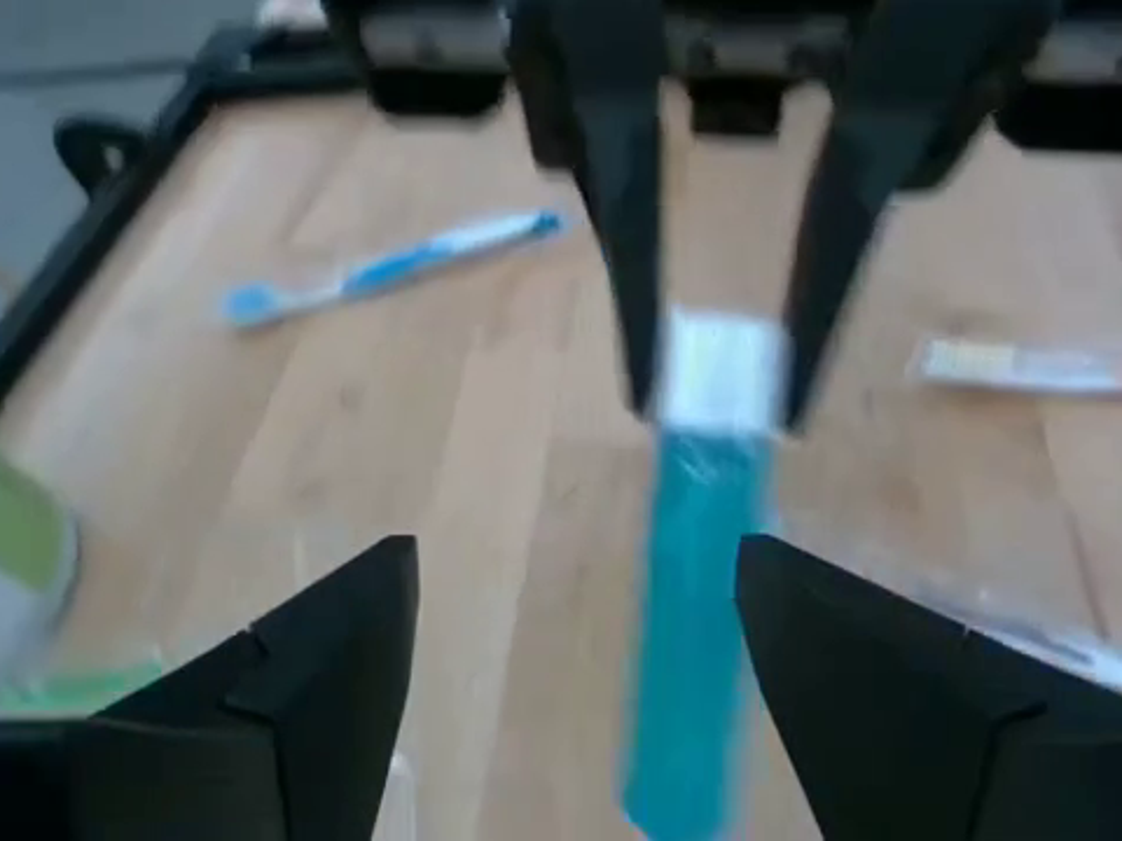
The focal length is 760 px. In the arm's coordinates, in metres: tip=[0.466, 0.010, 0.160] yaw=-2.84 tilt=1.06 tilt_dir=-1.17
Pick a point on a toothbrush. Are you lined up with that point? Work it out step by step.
Toothbrush: pixel (260, 304)
Spot straight below the gripper: (626, 824)
Error right in the picture ≈ -0.164 m
Error up in the picture ≈ 0.249 m
Picture right, in the arm's axes = (cos(yaw), sin(yaw)) = (cos(-2.84), sin(-2.84)) = (-0.955, -0.297)
Picture up, in the arm's axes = (-sin(yaw), cos(yaw)) = (0.297, -0.955)
Move = error right × picture right + error up × picture up = -0.164 × (-0.955, -0.297) + 0.249 × (0.297, -0.955) = (0.231, -0.189) m
Target = tip + move = (0.466, 0.010) + (0.231, -0.189) = (0.697, -0.179) m
Length of the move = √(0.231² + (-0.189)²) = 0.298 m
Lined up (within 0.02 m)? 0.298 ≥ 0.02, so no
